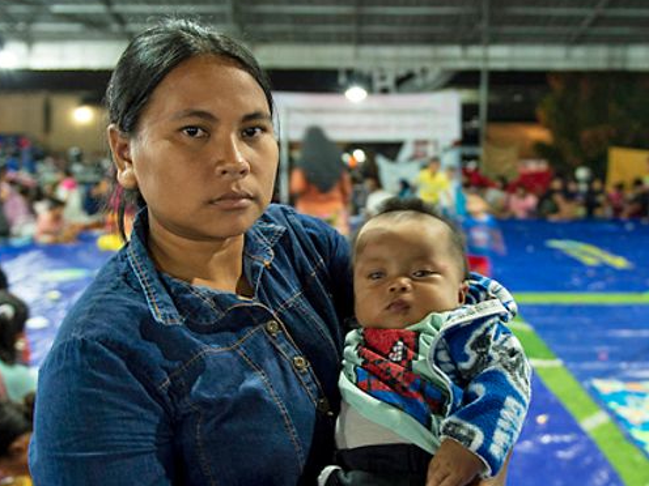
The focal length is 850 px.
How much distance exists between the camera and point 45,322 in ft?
24.5

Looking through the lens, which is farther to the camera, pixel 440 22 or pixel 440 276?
pixel 440 22

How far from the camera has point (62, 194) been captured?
572 inches

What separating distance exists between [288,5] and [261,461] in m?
18.7

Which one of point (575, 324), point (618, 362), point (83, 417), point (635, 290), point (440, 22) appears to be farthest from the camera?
point (440, 22)

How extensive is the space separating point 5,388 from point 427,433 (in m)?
3.27

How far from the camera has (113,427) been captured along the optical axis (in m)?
1.08

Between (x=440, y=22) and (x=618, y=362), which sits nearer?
(x=618, y=362)

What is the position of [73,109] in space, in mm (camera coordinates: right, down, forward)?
(-7640, -4092, 26432)

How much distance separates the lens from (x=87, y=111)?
26188mm

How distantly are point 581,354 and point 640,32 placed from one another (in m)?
15.8

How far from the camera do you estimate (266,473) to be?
121cm

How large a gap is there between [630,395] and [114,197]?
4.92 m

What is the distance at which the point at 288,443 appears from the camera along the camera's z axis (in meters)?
1.25

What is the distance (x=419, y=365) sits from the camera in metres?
1.48

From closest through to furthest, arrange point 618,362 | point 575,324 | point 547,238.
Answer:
point 618,362 → point 575,324 → point 547,238

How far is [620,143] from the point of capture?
21288 millimetres

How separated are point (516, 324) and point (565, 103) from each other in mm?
15343

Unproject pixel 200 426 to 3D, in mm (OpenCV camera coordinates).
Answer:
(-169, 252, 1169)

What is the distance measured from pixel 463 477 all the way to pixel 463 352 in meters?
0.26

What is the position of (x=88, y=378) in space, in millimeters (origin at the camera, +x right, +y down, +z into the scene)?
(-298, 172, 1089)

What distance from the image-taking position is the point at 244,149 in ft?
4.19

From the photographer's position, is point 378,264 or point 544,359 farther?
point 544,359
